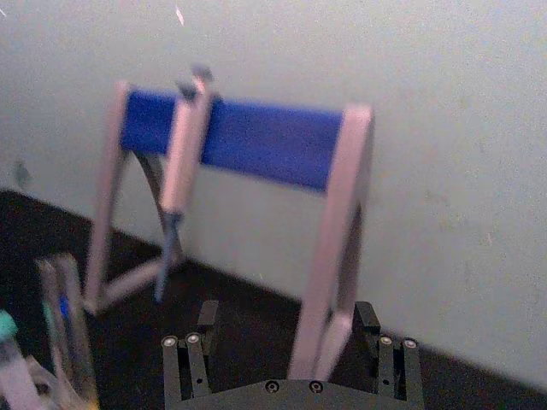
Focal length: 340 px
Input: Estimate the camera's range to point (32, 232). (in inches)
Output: 23.5
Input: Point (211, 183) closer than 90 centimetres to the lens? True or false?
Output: true
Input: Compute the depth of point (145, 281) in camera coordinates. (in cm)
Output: 47.5
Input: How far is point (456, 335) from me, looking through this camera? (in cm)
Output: 38.4
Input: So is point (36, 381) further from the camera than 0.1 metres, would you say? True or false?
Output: true
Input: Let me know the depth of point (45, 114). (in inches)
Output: 25.3
